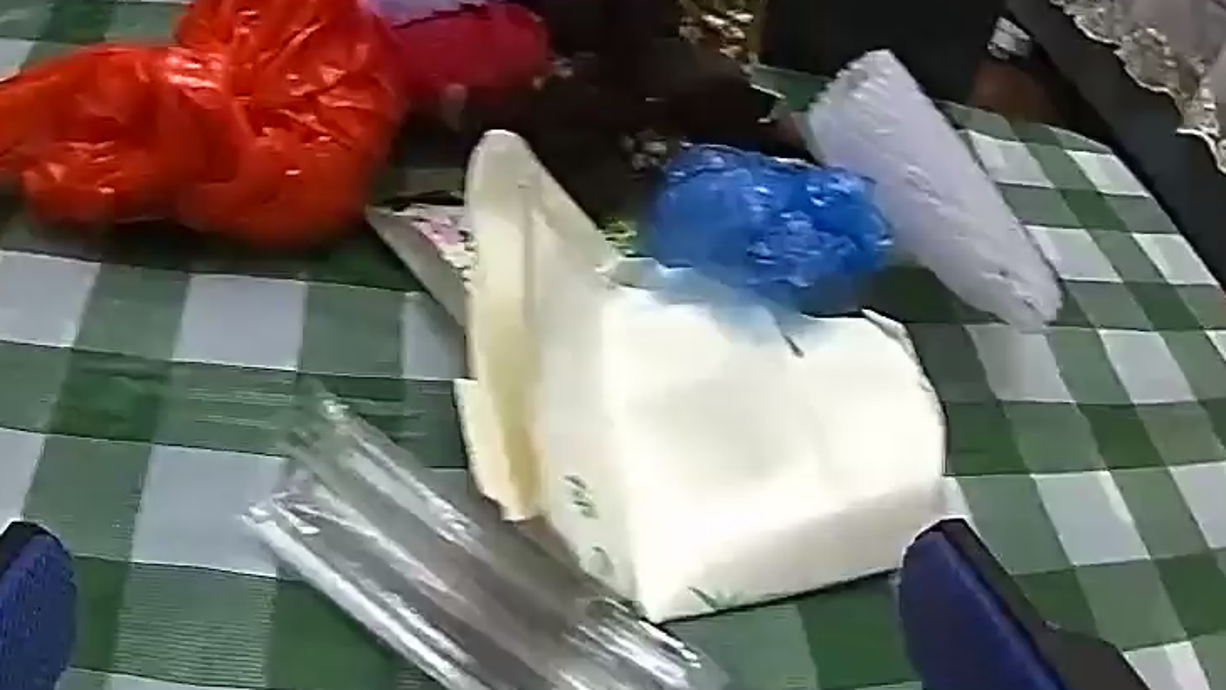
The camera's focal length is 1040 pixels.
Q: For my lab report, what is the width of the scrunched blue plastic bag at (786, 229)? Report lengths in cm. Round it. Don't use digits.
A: Three centimetres
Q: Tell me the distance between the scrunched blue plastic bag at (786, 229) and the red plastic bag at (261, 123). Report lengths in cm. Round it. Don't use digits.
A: Thirteen centimetres
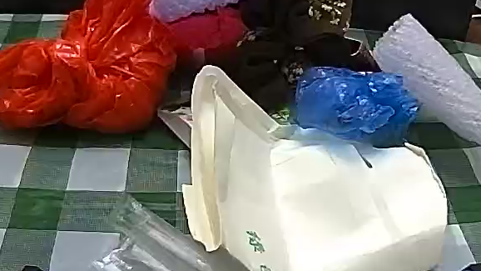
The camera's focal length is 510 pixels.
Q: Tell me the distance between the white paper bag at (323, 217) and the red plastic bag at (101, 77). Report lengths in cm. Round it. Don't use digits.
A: Fourteen centimetres
